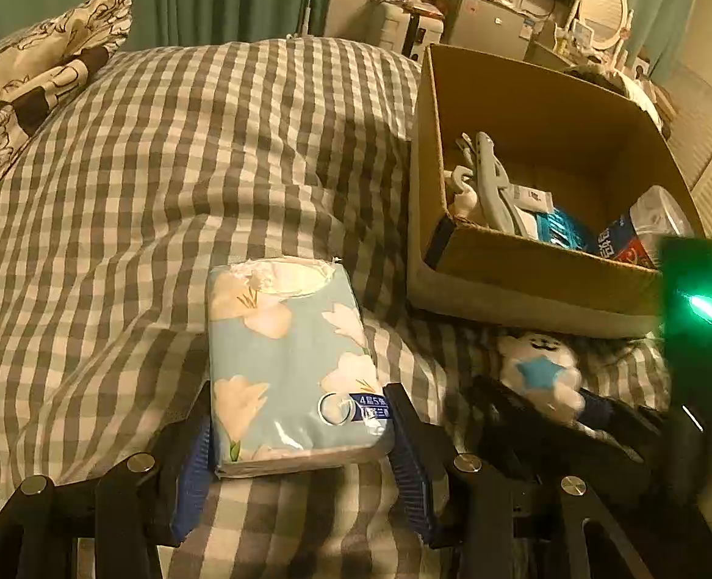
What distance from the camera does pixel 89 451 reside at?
10.2cm

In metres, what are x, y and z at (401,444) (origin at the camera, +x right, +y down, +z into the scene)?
(0.013, 0.041, 0.094)

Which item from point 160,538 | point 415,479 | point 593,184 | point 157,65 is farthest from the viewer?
point 593,184

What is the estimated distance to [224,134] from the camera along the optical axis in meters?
0.232

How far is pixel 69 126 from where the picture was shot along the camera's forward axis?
0.665 ft

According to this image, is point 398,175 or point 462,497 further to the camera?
point 398,175

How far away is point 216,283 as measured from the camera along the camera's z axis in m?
0.127

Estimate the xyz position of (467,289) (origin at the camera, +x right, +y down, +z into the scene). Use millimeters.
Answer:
(61, 0, 200)

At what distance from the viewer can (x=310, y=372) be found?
0.355 feet

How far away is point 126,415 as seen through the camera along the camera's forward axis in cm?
11.3

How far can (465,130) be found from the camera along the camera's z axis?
0.307 metres

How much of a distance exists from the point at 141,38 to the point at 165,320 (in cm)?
195.4

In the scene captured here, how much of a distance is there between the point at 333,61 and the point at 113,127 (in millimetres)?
217

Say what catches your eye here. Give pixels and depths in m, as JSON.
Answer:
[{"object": "bed", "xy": [134, 220], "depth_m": 0.199}, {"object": "tissue pack", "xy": [287, 367], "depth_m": 0.107}]

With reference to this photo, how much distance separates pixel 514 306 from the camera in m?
0.208

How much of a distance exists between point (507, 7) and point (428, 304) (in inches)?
69.88

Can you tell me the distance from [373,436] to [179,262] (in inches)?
5.44

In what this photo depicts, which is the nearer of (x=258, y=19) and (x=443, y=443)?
(x=443, y=443)
